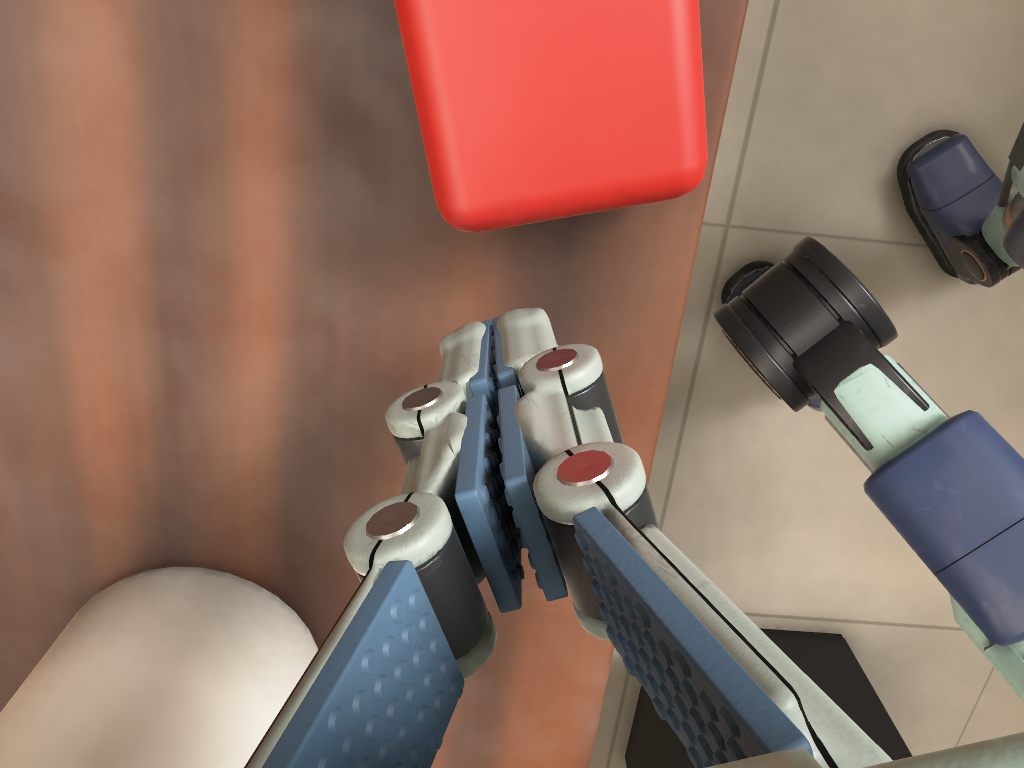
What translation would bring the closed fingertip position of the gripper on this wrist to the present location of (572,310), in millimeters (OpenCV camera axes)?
(17, -22, 40)

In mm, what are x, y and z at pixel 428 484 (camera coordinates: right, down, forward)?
(-13, 16, 123)

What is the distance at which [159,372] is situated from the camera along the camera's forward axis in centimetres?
21.5

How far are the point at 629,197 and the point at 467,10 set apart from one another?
4.9 centimetres

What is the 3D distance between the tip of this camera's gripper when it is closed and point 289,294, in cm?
7.4

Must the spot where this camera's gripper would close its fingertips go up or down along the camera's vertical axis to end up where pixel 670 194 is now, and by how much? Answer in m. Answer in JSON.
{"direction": "up", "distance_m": 0.043}

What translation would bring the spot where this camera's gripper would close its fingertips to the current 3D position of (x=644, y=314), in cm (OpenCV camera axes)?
(3.7, -2.1, 4.1)

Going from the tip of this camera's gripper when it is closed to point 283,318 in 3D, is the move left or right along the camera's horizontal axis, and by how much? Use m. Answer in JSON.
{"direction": "left", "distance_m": 0.061}

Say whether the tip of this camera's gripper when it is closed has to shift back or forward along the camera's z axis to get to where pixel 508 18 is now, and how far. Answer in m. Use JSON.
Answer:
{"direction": "back", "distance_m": 0.022}

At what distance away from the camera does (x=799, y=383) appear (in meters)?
0.555

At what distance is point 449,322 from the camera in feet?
0.692

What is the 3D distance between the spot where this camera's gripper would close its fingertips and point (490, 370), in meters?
0.012

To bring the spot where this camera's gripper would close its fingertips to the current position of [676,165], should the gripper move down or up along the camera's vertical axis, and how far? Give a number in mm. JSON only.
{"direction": "up", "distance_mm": 48}

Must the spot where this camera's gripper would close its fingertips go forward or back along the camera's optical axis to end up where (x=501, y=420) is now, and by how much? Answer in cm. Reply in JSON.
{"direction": "back", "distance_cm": 3.7}

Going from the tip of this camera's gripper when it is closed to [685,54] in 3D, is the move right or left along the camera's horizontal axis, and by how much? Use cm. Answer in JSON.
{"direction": "right", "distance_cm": 3.5}

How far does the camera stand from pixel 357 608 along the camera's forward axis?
3.89 inches

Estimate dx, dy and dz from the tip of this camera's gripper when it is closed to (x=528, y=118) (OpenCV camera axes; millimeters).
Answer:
(4, -56, -14)

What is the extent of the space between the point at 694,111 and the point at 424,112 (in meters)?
0.055

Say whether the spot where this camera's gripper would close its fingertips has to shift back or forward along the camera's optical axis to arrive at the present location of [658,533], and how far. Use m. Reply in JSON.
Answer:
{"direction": "back", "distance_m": 0.066}

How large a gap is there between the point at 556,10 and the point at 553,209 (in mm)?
38
